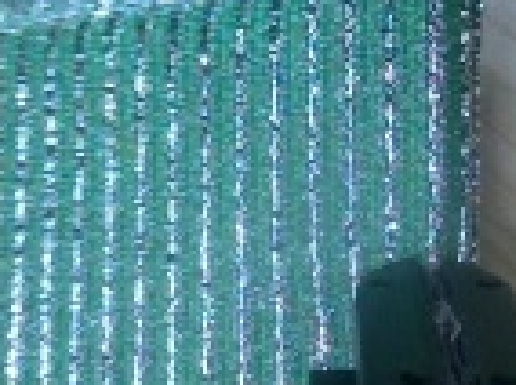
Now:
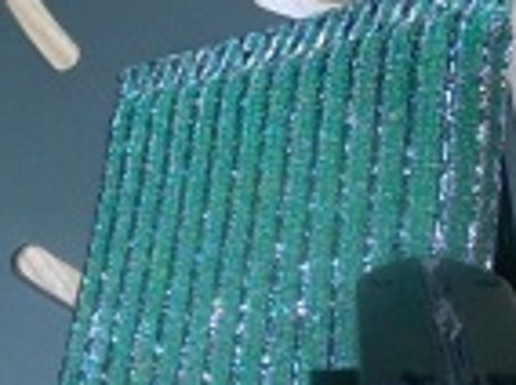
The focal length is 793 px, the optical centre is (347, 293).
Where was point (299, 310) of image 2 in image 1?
moved
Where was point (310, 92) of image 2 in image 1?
moved
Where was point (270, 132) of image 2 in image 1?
moved
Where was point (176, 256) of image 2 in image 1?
moved
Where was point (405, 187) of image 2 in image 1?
moved
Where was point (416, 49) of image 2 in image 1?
moved
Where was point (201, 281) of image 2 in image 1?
moved
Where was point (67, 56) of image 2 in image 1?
out of view
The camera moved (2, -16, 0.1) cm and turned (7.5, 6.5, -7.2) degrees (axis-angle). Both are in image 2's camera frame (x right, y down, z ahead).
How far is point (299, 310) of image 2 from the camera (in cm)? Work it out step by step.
Match in image 1: it moved, so can't triangulate
Depth by eye ~ 12.3 cm
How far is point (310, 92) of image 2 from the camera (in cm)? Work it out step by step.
Match in image 1: it moved, so can't triangulate
Depth by eye ~ 13.3 cm
